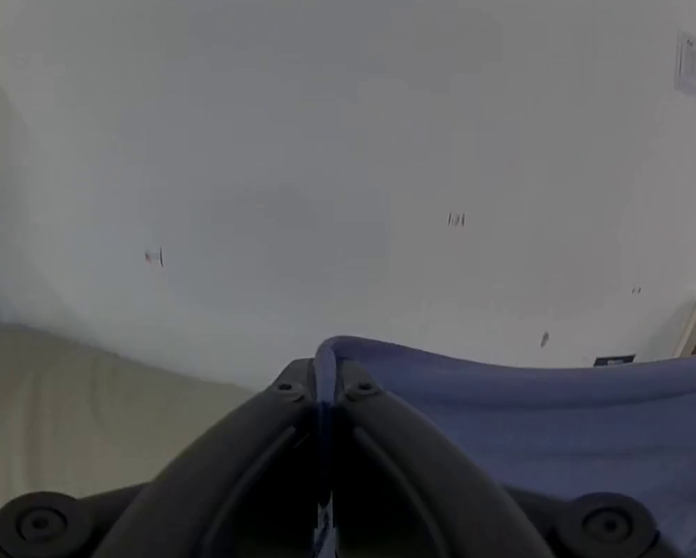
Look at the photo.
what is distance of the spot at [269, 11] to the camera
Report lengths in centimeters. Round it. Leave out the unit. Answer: 63
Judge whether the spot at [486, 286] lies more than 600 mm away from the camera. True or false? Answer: True.
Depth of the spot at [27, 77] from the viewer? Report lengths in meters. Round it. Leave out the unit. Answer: 0.64
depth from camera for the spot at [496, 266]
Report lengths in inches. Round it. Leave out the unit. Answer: 34
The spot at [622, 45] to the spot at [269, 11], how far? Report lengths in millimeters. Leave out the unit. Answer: 811
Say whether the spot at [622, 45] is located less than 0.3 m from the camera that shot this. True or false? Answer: False.
